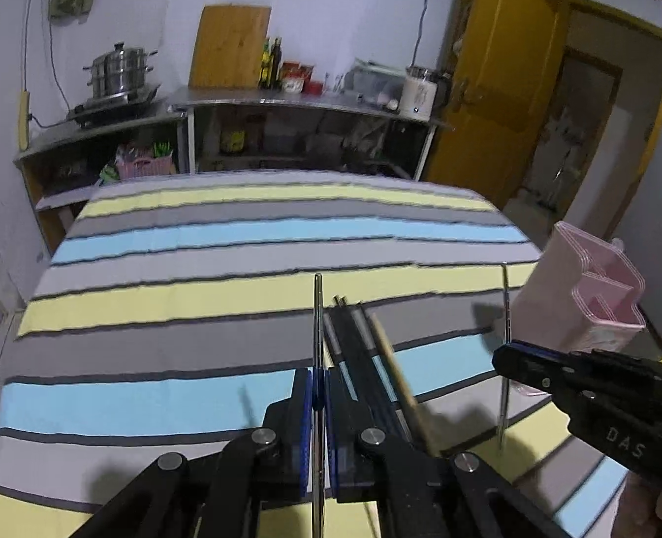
point (444, 118) distance from lens	129.1 cm.
depth at point (89, 238)	28.8 cm.
3D dist point (141, 187) to point (268, 348)	35.6 cm.
point (360, 241) z-depth	36.7 cm.
distance from camera to point (141, 187)	39.7 cm.
depth to point (152, 337)	21.4 cm.
depth offset point (367, 192) relative to point (268, 348)	25.0 cm.
